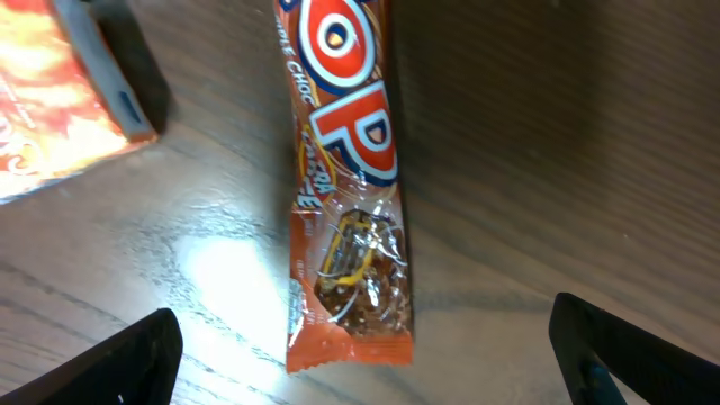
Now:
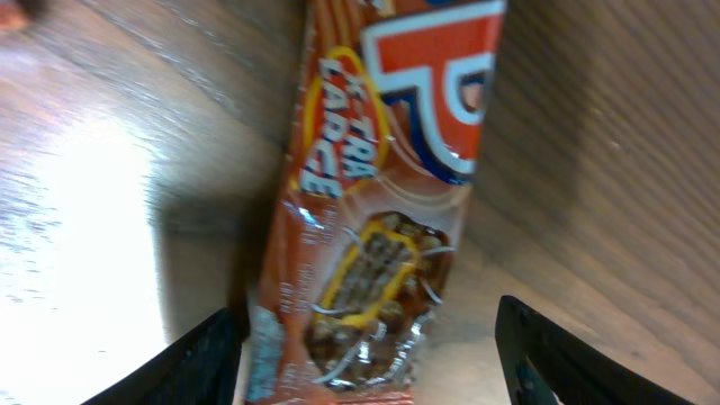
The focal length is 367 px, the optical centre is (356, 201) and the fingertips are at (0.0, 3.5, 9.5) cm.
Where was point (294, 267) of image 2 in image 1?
[303, 250]
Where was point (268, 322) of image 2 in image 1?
[295, 285]
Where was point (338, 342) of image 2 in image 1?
[338, 294]
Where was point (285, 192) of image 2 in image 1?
[291, 208]
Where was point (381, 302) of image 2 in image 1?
[363, 267]
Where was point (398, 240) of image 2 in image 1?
[363, 226]
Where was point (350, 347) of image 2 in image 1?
[348, 298]
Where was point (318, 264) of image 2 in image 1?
[317, 247]
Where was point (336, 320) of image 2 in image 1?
[334, 280]
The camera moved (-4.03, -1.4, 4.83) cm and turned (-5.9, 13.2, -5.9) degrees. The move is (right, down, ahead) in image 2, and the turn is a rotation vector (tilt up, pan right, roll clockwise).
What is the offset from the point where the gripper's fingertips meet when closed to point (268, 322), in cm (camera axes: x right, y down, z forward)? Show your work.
In image 1: (295, 285)
Lens distortion: small
Without the rotation = (295, 285) rotated by (5.9, -13.2, 5.9) degrees = (198, 239)
Parallax in y = 239 - 322 = -83 px
Pixels from centre = 239 - 201 = 38 px
Depth = (focal length * move down - pixels from centre * move ahead) / parallax = (367 * (-1.4) - 38 * 4.83) / (-83) = (-513.8 - 183.54) / (-83) = -697.34 / (-83) = 8.4 cm
Right of the camera = (x - centre x) * depth / focal length = (268 - 356) * 8.4 / 367 = -2.0 cm
Down from the camera = (y - centre y) * depth / focal length = (322 - 201) * 8.4 / 367 = 2.8 cm
From the fingertips = (right, down, depth) - fingertips = (-2.0, 2.8, 8.4) - (0.0, 3.5, 9.5) = (-2.0, -0.7, -1.1) cm
Would the fingertips close on that exact spot? maybe
